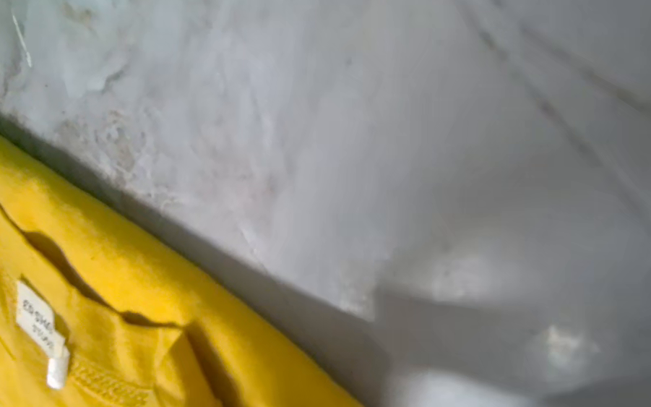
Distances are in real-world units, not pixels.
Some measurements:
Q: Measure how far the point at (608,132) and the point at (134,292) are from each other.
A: I'd say 11.7 cm.
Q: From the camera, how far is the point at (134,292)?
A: 13.3 cm.
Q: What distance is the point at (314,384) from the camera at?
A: Close to 10.6 cm.
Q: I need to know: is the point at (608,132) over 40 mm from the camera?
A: yes
